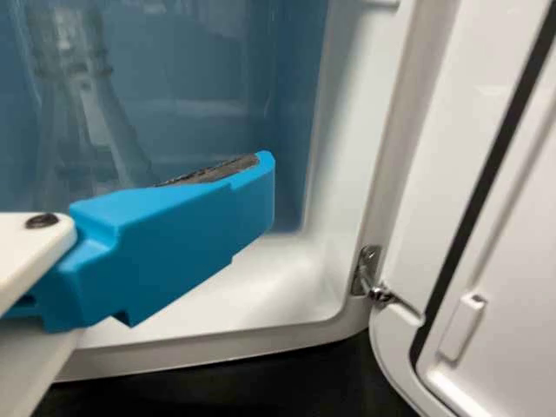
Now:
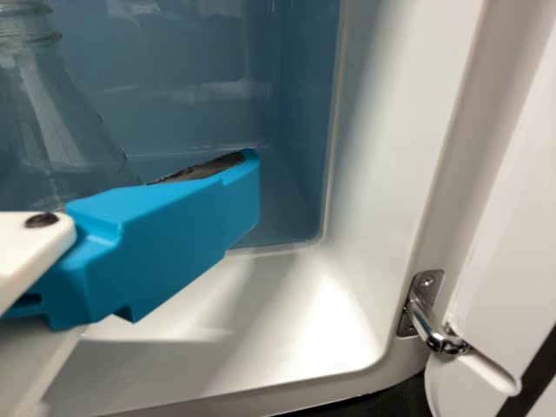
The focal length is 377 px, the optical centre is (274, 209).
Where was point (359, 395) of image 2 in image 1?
[323, 343]
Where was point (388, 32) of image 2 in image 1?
[349, 85]
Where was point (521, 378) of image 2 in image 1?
[425, 312]
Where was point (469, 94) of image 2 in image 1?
[390, 129]
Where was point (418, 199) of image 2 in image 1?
[363, 194]
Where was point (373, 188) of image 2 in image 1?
[338, 189]
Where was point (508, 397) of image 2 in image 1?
[418, 328]
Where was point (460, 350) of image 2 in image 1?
[389, 299]
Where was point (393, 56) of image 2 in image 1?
[352, 101]
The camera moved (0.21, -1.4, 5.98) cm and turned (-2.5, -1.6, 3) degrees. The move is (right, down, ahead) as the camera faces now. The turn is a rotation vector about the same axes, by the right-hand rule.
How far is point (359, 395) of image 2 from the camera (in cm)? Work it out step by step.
Same point in image 1: (323, 343)
Lens distortion: small
Corrected for the turn = (323, 343) rotated by (2.5, 1.6, -3) degrees = (339, 322)
Disparity in y = 322 − 395 = -73 px
Pixels from centre = 322 − 209 = 113 px
Depth = (focal length × move down − pixels from centre × move ahead) / disparity = (377 × (-1.4) − 113 × 5.98) / (-73) = (-527.8 − 675.74) / (-73) = -1203.54 / (-73) = 16.5 cm
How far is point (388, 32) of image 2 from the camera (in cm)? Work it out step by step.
Same point in image 1: (349, 85)
Lens distortion: small
Corrected for the turn = (349, 85) rotated by (2.5, 1.6, -3) degrees = (354, 62)
Disparity in x = 354 − 388 = -34 px
Pixels from centre = 354 − 274 = 80 px
Depth = (focal length × move right − pixels from centre × move ahead) / disparity = (377 × 0.21 − 80 × 5.98) / (-34) = (79.17 − 478.4) / (-34) = -399.23 / (-34) = 11.7 cm
